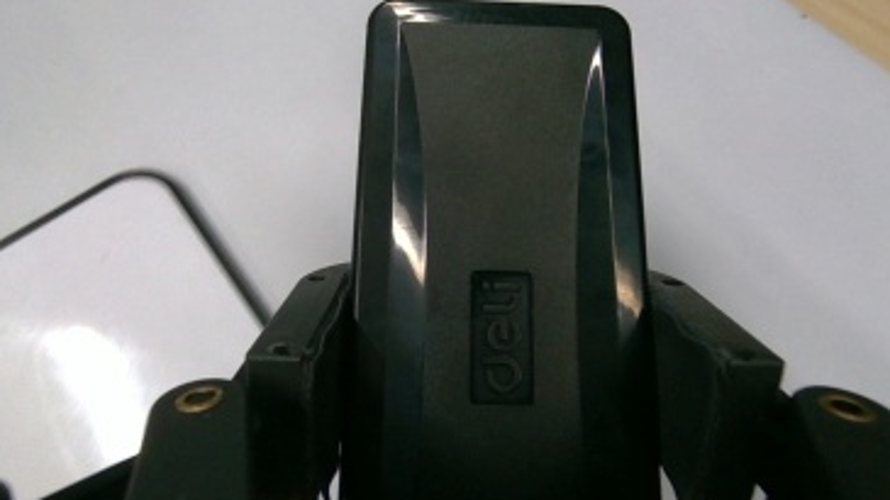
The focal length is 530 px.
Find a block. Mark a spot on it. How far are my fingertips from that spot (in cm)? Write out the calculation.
Where the fingertips would meet: pixel (475, 294), depth: about 11.2 cm
Block: pixel (496, 274), depth: about 7.6 cm
Forward = object depth - fingertip depth = 7.6 - 11.2 = -3.6 cm
Right of the fingertips: about 0.0 cm
Down from the fingertips: about -0.5 cm
Straight-line distance = sqrt(forward^2 + right^2 + down^2) = sqrt((-3.6)^2 + 0.0^2 + (-0.5)^2) = 3.6 cm
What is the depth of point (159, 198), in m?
0.193
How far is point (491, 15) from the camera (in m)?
0.087
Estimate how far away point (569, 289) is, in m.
0.075
